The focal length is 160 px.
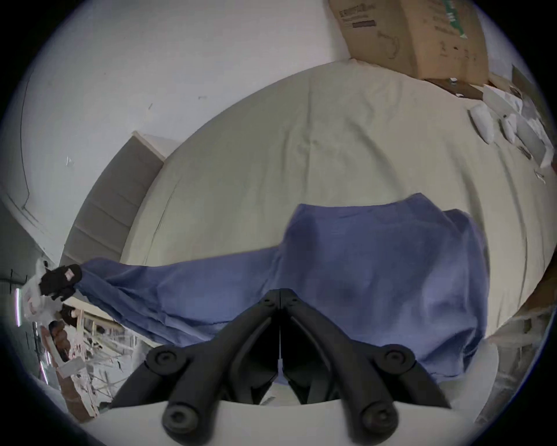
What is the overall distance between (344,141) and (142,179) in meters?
1.209

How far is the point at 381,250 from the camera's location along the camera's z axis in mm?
141

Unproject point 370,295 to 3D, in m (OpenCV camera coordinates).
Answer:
(0.085, 0.066, 0.128)

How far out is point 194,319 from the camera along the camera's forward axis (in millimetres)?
200

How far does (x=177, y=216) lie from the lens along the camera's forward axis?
386mm

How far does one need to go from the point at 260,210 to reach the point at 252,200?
1.25 inches

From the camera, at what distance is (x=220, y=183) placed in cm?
34.8

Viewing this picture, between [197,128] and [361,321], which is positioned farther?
[197,128]

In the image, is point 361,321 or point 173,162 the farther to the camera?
point 173,162

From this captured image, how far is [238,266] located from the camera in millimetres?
215

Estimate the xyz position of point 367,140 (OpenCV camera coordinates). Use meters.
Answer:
(0.144, -0.134, 0.219)

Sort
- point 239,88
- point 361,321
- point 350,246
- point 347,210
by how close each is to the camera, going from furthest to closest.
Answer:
point 239,88 → point 347,210 → point 350,246 → point 361,321

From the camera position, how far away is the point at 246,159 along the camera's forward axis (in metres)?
0.347

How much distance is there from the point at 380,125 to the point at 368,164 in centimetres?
10.7

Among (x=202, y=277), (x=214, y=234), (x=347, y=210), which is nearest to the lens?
(x=347, y=210)

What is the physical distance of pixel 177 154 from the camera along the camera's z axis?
2.765 ft

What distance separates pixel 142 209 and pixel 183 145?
490 millimetres

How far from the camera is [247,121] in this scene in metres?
0.494

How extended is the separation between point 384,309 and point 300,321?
103 millimetres

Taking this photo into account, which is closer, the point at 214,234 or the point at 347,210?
the point at 347,210

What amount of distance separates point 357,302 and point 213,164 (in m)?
0.465

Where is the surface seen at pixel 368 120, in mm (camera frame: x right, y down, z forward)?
(169, -193, 240)

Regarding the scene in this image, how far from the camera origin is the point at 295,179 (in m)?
0.246
